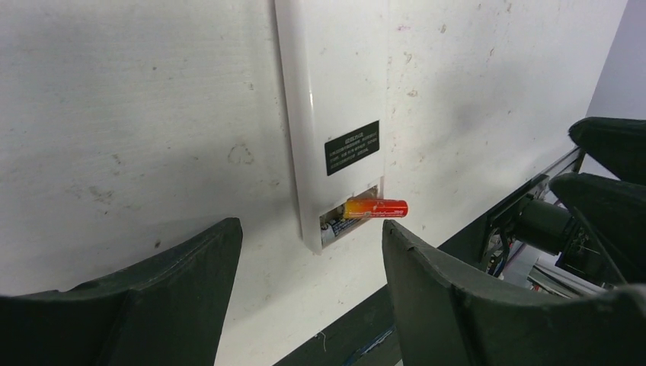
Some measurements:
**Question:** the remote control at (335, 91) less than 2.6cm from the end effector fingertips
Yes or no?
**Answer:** No.

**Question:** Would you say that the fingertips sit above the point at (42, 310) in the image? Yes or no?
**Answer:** Yes.

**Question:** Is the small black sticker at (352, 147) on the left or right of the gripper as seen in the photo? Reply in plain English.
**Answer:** With respect to the fingers, the small black sticker at (352, 147) is located on the right.

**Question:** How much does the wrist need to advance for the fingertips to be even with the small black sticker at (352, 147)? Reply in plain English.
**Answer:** The approach-axis offset between the TCP and the small black sticker at (352, 147) is 36mm.

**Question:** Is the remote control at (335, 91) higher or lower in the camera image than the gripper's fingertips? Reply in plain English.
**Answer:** In the camera image, the remote control at (335, 91) appears higher than the gripper's fingertips.

